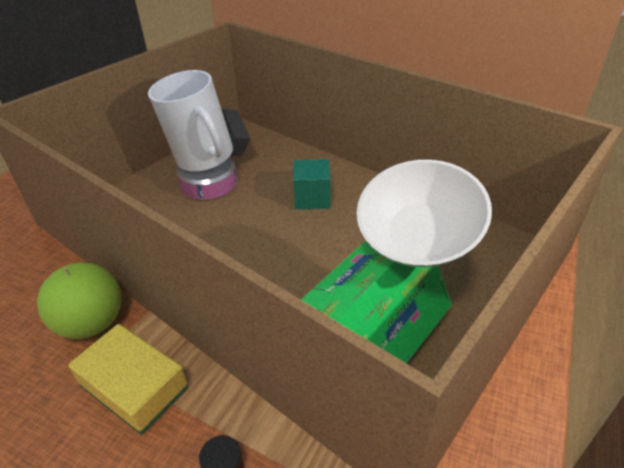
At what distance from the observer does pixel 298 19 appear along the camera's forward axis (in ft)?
3.69

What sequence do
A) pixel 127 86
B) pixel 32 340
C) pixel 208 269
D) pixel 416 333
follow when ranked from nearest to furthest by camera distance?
pixel 208 269 < pixel 416 333 < pixel 32 340 < pixel 127 86

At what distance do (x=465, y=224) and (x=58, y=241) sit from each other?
52.4 cm

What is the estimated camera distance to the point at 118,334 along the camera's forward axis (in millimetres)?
492

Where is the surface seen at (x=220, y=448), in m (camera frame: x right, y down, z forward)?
(-0.076, 0.180, 0.413)

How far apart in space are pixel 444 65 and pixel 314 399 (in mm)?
865

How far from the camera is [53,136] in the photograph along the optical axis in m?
0.65

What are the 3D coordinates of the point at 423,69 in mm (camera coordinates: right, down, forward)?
(243, -358, 1077)

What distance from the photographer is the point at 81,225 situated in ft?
1.84

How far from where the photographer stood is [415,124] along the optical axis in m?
0.67

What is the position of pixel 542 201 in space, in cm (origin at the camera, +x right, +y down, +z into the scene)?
(28.5, -4.0, 61.2)

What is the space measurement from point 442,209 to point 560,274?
21.9cm

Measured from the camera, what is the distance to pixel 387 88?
67.1 cm

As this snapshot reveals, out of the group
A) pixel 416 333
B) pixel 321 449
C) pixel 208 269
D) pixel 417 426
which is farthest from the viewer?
pixel 416 333

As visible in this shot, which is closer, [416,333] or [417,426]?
[417,426]

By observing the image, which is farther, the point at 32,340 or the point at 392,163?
the point at 392,163

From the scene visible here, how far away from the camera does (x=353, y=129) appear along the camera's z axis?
750mm

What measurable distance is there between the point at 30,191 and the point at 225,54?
0.38 meters

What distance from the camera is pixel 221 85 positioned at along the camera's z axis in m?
0.85

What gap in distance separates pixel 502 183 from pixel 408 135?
0.473 feet

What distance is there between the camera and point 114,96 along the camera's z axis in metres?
0.70

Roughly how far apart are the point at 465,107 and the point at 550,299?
0.821ft

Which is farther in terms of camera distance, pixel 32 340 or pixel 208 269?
pixel 32 340
